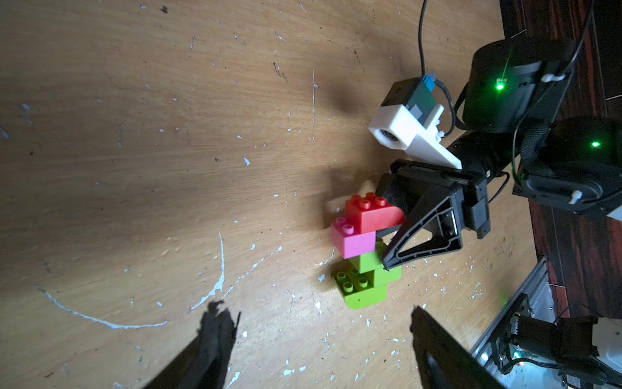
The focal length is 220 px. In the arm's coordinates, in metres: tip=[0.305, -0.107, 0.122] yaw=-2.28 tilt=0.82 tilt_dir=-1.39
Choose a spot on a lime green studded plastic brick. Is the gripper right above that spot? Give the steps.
Lime green studded plastic brick: at (359, 293)
Spot straight below the gripper: (245, 276)
Offset right in the picture: about 0.103 m
Offset up in the picture: about -0.022 m
Picture right, in the arm's axes = (cos(yaw), sin(yaw)) = (cos(-2.28), sin(-2.28)) = (-0.651, -0.759)
Picture up, in the arm's axes = (-sin(yaw), cos(yaw)) = (0.759, -0.651)
Move = offset right * picture right + offset up * picture up = 0.103 * (-0.651, -0.759) + (-0.022) * (0.759, -0.651) = (-0.084, -0.064) m
Goal = tip + move = (0.305, -0.107) + (-0.084, -0.064) = (0.221, -0.171) m
Distance to move = sqrt((-0.084)^2 + (-0.064)^2) = 0.106 m
Lined up (within 0.02 m)? 0.106 >= 0.02, so no
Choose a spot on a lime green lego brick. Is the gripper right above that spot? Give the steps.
Lime green lego brick: at (366, 262)
Spot straight below the gripper: (245, 276)
Offset right in the picture: about 0.101 m
Offset up in the picture: about 0.007 m
Picture right, in the arm's axes = (cos(yaw), sin(yaw)) = (cos(-2.28), sin(-2.28)) = (-0.651, -0.759)
Picture up, in the arm's axes = (-sin(yaw), cos(yaw)) = (0.759, -0.651)
Move = offset right * picture right + offset up * picture up = 0.101 * (-0.651, -0.759) + 0.007 * (0.759, -0.651) = (-0.060, -0.081) m
Goal = tip + move = (0.305, -0.107) + (-0.060, -0.081) = (0.245, -0.188) m
Distance to move = sqrt((-0.060)^2 + (-0.081)^2) = 0.101 m
Lined up (within 0.02 m)? 0.101 >= 0.02, so no
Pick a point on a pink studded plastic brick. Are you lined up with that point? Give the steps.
Pink studded plastic brick: at (353, 243)
Spot straight below the gripper: (245, 276)
Offset right in the picture: about 0.083 m
Offset up in the picture: about 0.025 m
Picture right, in the arm's axes = (cos(yaw), sin(yaw)) = (cos(-2.28), sin(-2.28)) = (-0.651, -0.759)
Picture up, in the arm's axes = (-sin(yaw), cos(yaw)) = (0.759, -0.651)
Move = offset right * picture right + offset up * picture up = 0.083 * (-0.651, -0.759) + 0.025 * (0.759, -0.651) = (-0.035, -0.079) m
Goal = tip + move = (0.305, -0.107) + (-0.035, -0.079) = (0.270, -0.186) m
Distance to move = sqrt((-0.035)^2 + (-0.079)^2) = 0.086 m
Lined up (within 0.02 m)? 0.086 >= 0.02, so no
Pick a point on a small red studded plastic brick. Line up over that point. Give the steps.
Small red studded plastic brick: at (370, 214)
Spot straight below the gripper: (245, 276)
Offset right in the picture: about 0.095 m
Offset up in the picture: about 0.050 m
Picture right, in the arm's axes = (cos(yaw), sin(yaw)) = (cos(-2.28), sin(-2.28)) = (-0.651, -0.759)
Picture up, in the arm's axes = (-sin(yaw), cos(yaw)) = (0.759, -0.651)
Move = offset right * picture right + offset up * picture up = 0.095 * (-0.651, -0.759) + 0.050 * (0.759, -0.651) = (-0.024, -0.105) m
Goal = tip + move = (0.305, -0.107) + (-0.024, -0.105) = (0.281, -0.212) m
Distance to move = sqrt((-0.024)^2 + (-0.105)^2) = 0.108 m
Lined up already (within 0.02 m)? 0.108 >= 0.02, so no
